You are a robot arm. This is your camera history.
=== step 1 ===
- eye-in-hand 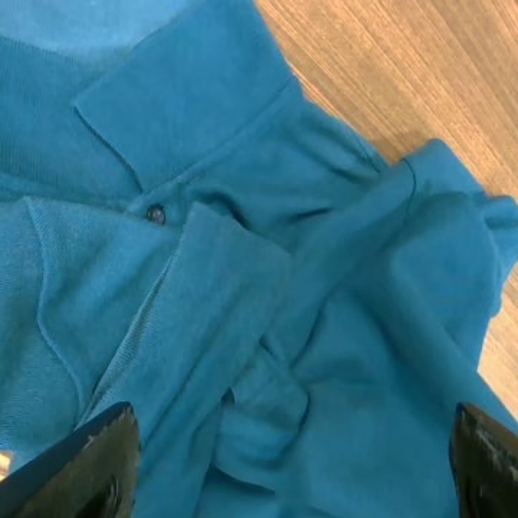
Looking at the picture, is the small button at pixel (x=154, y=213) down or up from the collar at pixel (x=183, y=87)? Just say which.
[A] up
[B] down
B

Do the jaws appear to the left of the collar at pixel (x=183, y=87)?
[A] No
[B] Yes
A

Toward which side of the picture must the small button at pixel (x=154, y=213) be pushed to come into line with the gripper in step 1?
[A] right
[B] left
A

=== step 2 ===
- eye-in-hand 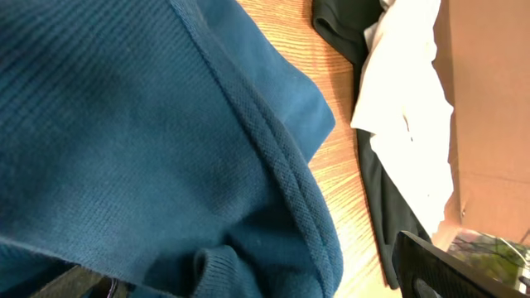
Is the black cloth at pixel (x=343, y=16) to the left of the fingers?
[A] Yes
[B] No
B

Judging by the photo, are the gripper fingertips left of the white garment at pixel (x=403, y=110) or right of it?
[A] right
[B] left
B

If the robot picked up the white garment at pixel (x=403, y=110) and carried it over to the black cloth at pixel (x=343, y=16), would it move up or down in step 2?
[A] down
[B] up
B

